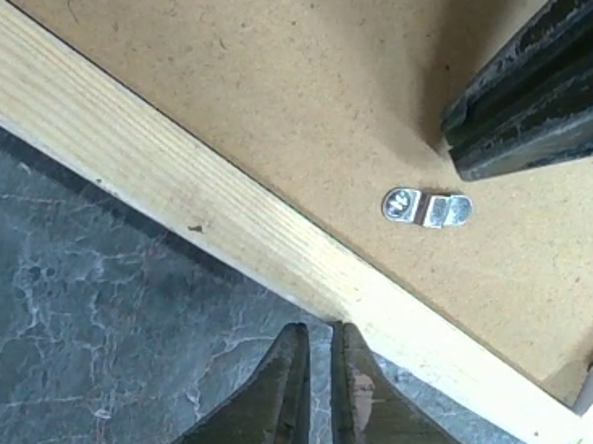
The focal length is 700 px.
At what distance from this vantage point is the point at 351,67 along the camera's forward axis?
0.446 ft

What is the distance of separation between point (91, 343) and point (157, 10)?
0.07 metres

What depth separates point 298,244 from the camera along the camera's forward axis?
13.5 cm

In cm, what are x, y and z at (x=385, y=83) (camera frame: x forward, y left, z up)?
(14.0, -1.8, 2.8)

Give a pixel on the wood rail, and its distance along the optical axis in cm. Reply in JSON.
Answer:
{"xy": [341, 288], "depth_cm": 14.3}

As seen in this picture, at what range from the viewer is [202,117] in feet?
0.42

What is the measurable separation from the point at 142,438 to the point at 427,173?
0.290 feet

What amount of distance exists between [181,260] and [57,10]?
0.06 meters

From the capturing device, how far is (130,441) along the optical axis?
15.9 cm

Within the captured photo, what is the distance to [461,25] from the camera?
0.468 feet

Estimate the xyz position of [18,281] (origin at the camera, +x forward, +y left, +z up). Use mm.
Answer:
(135, 53, -11)

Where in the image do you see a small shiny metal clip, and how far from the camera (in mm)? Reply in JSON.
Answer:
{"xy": [425, 207], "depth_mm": 156}

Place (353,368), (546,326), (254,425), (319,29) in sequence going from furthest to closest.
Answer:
(546,326), (319,29), (353,368), (254,425)

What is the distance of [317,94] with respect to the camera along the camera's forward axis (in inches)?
5.31

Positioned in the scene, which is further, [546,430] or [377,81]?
[546,430]

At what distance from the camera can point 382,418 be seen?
0.09 meters

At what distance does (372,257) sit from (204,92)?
54mm

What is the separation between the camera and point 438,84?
0.15m

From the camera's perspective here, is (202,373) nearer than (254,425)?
No
